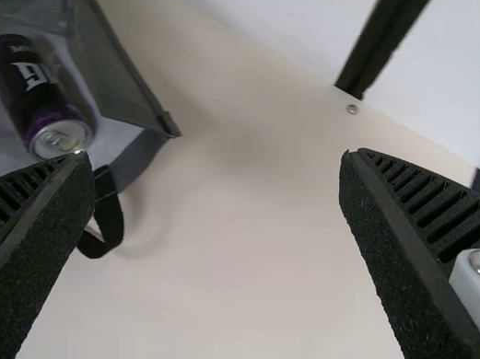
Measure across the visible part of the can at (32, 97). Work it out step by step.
True size ≈ 4.7 cm
Opposite edges: (9, 114), (54, 83)
Apparent size = sqrt((54 - 9)^2 + (114 - 83)^2) = 55 px
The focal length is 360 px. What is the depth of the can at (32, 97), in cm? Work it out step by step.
Distance from the camera = focal length * true size / apparent size = 360 * 4.7 / 55 = 30.8 cm
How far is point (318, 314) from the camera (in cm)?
33.8
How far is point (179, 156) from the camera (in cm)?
39.8
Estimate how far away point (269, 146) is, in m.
0.415
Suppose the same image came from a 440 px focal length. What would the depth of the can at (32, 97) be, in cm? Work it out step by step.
Distance from the camera = focal length * true size / apparent size = 440 * 4.7 / 55 = 37.6 cm
